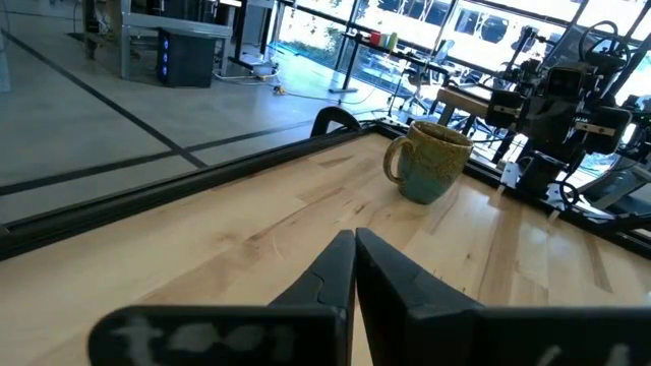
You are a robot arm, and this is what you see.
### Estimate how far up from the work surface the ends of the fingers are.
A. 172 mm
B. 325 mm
A

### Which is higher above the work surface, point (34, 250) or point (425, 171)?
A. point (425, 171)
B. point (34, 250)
A

